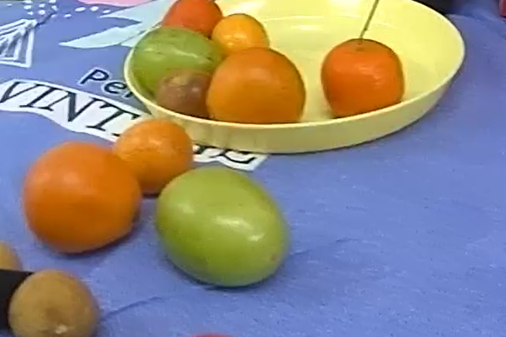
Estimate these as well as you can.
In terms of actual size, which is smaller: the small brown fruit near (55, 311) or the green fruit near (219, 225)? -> small brown fruit
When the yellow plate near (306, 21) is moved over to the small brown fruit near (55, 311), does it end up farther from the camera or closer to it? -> closer
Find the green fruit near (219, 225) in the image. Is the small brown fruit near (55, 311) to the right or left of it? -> left
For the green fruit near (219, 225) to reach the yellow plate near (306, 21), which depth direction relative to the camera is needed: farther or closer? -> farther
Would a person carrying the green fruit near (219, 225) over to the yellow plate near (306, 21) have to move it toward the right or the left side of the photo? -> right
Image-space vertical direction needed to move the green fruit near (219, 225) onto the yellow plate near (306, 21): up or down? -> up
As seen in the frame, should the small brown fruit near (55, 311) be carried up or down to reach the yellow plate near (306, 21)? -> up
